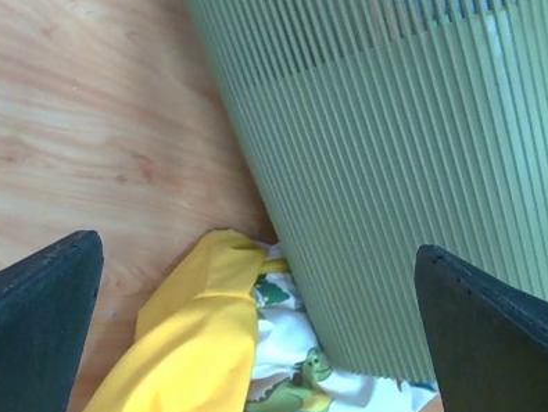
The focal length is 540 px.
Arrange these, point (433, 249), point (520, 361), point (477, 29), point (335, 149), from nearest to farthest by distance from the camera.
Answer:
point (520, 361) < point (433, 249) < point (477, 29) < point (335, 149)

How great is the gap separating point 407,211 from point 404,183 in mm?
16

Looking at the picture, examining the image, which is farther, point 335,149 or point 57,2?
point 57,2

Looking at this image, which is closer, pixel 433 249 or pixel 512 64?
pixel 433 249

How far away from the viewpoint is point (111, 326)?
14.83 inches

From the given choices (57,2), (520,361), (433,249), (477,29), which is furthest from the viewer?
(57,2)

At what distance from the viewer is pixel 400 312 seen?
322 millimetres

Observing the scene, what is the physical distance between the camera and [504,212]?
27.3cm

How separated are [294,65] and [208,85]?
14.9 cm

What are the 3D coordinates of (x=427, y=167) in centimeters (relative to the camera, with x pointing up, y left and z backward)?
(2.0, -8.0, -28.2)

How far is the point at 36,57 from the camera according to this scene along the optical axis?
35.1 centimetres

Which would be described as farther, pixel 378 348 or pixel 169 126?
pixel 169 126

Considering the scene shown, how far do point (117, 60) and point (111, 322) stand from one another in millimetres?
186

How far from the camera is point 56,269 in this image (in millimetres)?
116

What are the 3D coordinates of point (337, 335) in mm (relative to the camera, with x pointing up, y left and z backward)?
(-83, -41, -357)

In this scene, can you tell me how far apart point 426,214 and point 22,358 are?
23.1 centimetres

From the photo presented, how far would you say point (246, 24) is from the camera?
29.8 cm

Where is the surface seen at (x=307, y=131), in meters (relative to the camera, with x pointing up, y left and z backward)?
(0.043, -0.019, -0.309)

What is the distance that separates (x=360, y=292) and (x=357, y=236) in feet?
0.120

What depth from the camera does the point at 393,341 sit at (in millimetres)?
331

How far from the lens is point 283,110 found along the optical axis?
31.0 centimetres

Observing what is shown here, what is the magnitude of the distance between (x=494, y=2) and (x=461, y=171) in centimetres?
8.2

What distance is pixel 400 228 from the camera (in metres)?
0.303
